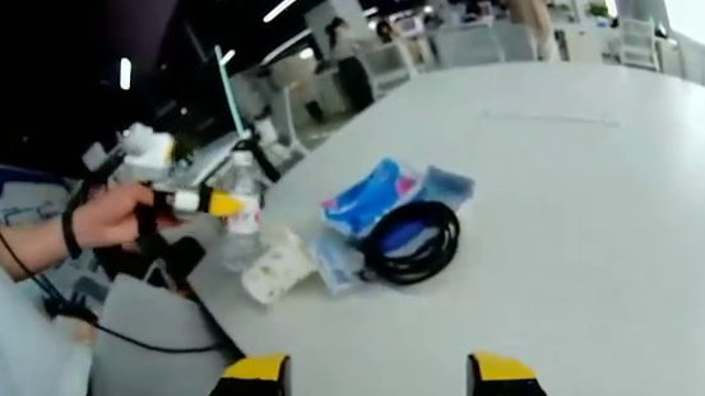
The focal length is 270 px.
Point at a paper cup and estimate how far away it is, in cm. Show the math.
Pixel: (287, 262)
Endpoints: (265, 253), (290, 287)
Span in the image = sqrt((290 - 265)^2 + (287 - 253)^2) = 42 px
True span ≈ 4.9 cm
Depth = focal length * true span / span in the image = 270 * 4.9 / 42 = 31.5 cm
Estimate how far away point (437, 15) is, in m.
2.576
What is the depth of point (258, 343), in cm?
28.4
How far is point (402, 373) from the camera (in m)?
0.202
